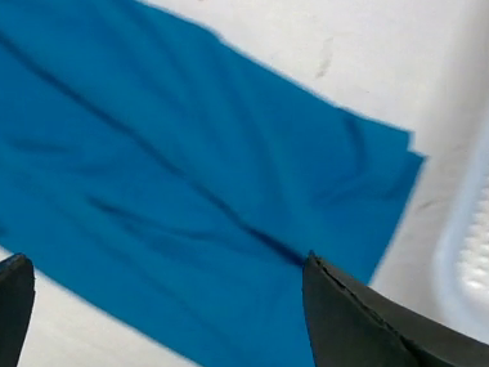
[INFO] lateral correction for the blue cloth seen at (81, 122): Left
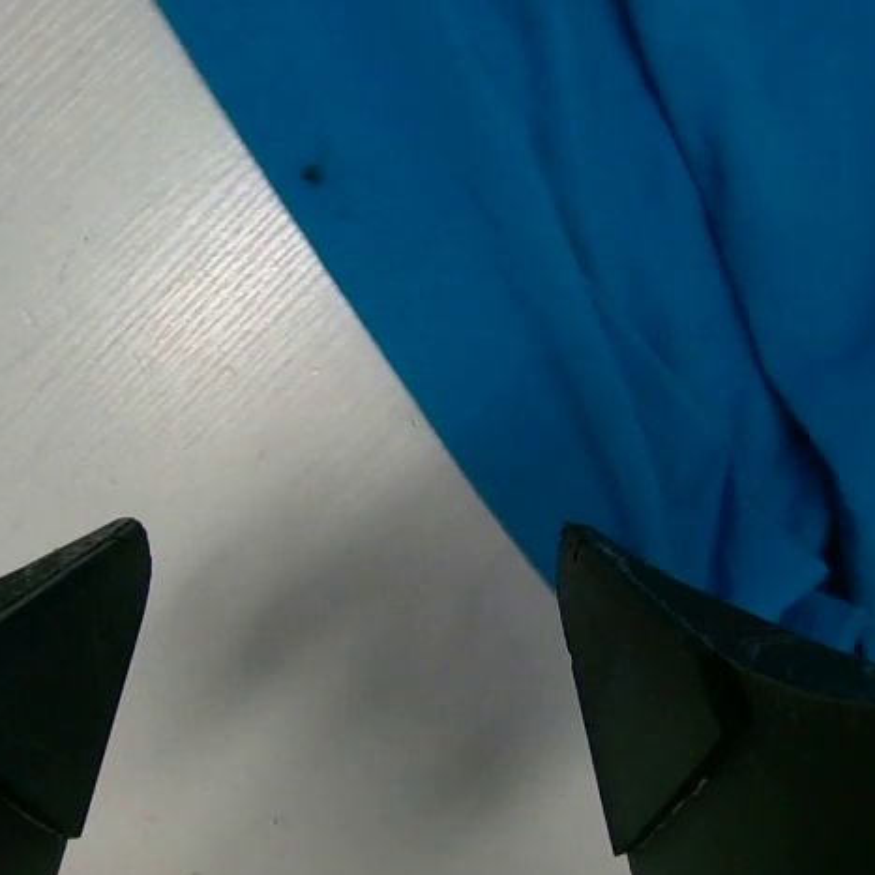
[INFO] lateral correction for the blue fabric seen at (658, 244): Right
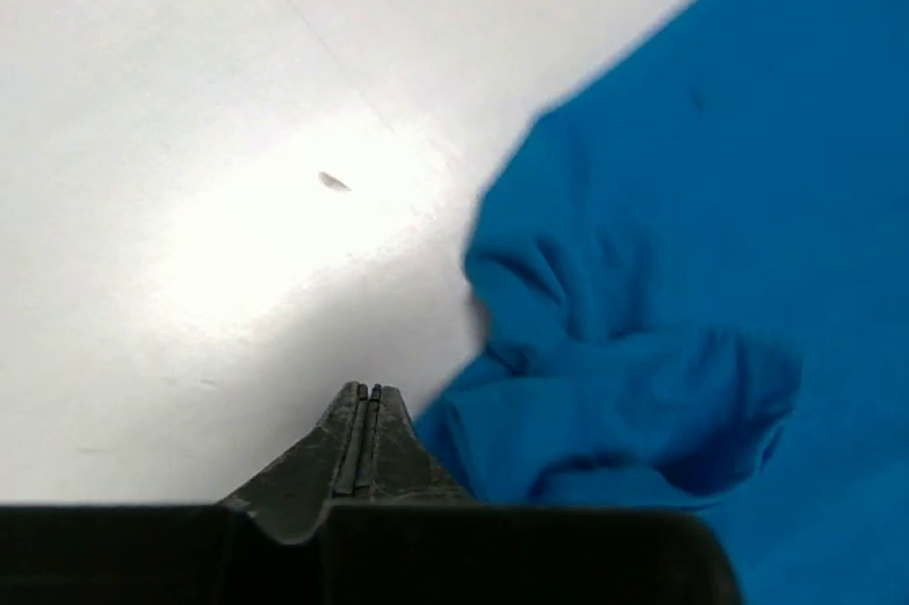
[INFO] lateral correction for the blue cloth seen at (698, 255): Right
